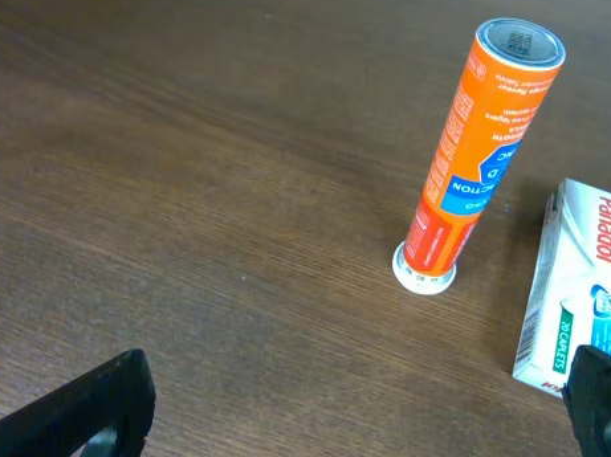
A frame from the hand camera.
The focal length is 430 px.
Operator: Holding the orange cylindrical tube seen at x=517, y=53 still, which way must the gripper be shifted, left or right as the camera sees it, to end up at the orange cylindrical tube seen at x=517, y=53?
Robot: Right
Operator: If an object at the centre and the orange cylindrical tube seen at x=517, y=53 were listed from left to right, would the orange cylindrical tube seen at x=517, y=53 be listed before or after the centre object?
Robot: After
